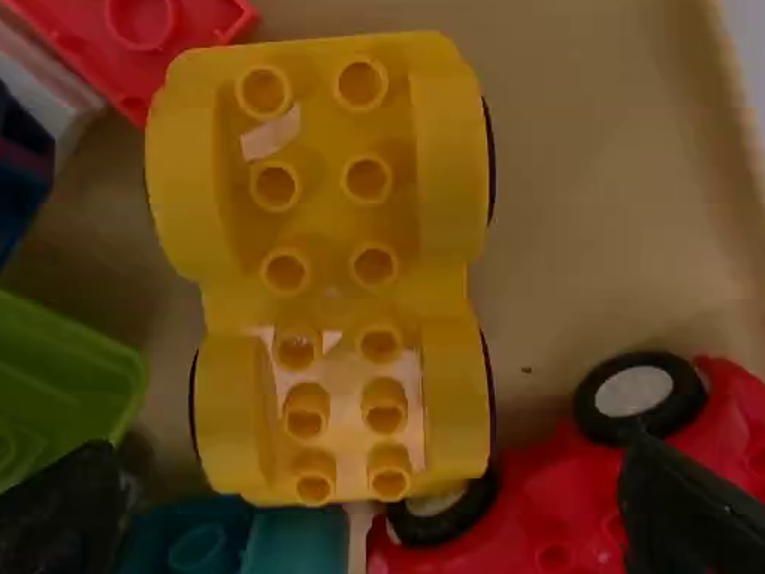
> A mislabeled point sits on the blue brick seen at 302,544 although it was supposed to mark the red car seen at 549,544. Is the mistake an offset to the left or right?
left
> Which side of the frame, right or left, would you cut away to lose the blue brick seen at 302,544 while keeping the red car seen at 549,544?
left
